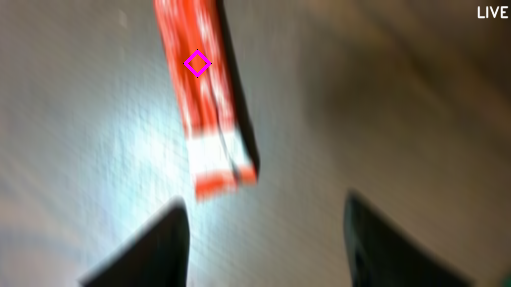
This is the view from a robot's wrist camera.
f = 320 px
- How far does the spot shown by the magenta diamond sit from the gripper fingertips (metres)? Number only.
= 0.086
